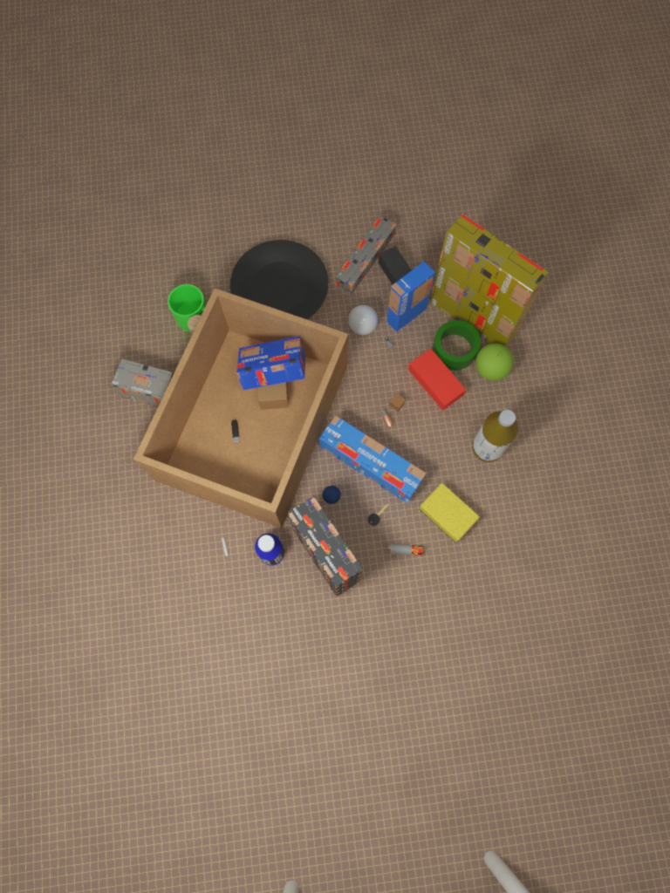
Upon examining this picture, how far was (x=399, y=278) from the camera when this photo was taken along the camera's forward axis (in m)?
1.71

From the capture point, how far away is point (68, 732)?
4.827 feet

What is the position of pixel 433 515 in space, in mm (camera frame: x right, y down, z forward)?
(206, 145, 1555)

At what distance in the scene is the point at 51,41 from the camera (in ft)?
6.45

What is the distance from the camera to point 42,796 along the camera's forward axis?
1438 millimetres

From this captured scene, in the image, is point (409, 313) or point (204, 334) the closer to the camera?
point (204, 334)

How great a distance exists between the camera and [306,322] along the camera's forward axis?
153.8 centimetres

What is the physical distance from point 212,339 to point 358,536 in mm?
534

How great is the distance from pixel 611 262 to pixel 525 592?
0.81m

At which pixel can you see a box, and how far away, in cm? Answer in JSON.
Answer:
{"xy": [485, 282], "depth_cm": 150.9}

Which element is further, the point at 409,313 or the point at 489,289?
the point at 409,313

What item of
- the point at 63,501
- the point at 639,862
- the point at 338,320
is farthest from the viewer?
the point at 338,320

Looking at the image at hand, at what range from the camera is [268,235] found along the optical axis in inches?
70.56

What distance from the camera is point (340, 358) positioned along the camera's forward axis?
5.091ft

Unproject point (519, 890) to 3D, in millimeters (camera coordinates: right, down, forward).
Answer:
(287, 692, 1156)

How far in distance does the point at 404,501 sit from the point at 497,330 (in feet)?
1.41

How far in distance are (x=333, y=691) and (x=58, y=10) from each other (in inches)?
74.41

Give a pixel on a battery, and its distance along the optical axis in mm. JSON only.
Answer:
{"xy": [405, 549], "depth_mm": 1550}

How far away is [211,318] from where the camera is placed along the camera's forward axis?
5.155 ft
